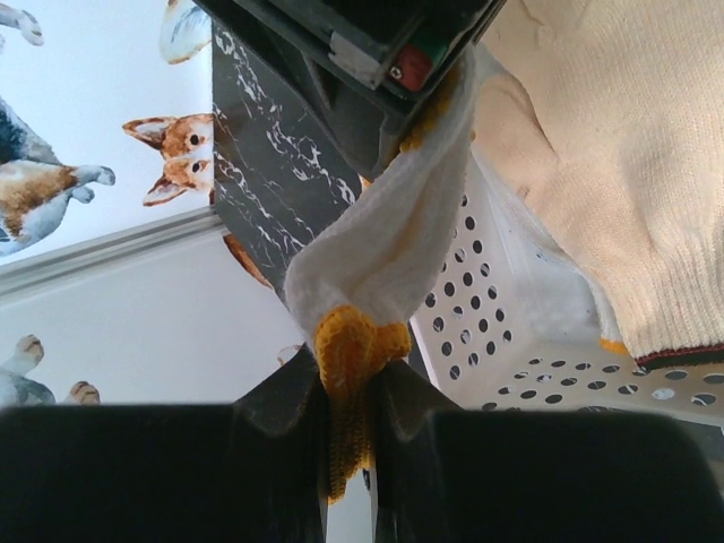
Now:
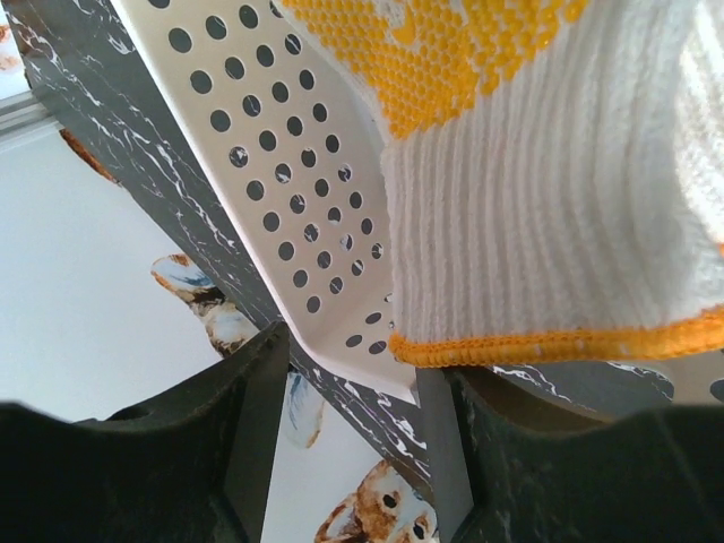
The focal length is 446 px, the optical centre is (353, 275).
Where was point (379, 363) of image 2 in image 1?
hidden
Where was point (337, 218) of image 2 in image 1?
[478, 304]
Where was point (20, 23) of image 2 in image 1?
[223, 158]
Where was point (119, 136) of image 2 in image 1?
[278, 241]
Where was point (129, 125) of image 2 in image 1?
[290, 232]
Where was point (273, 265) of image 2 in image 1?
[429, 334]
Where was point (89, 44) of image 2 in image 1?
[275, 173]
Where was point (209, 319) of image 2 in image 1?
hidden
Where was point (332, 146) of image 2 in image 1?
[477, 248]
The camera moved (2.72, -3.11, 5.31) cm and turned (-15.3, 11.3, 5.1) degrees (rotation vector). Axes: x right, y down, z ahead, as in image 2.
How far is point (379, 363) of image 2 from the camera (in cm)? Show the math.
Same point in image 1: hidden, so can't triangulate
Depth by eye ≈ 18.7 cm
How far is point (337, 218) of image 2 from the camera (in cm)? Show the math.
Same point in image 1: (478, 304)
Lens distortion: small
With the camera's turn undone = (478, 304) rotated by (15.3, -11.3, -5.1) degrees = (385, 177)
Parallax in x = 385 - 337 = 48 px
Pixels from centre = 385 - 353 = 32 px
Depth = (focal length × move right - pixels from centre × move ahead) / parallax = (446 × 2.72 - 32 × 5.31) / 48 = (1213.12 - 169.92) / 48 = 1043.2 / 48 = 21.7 cm
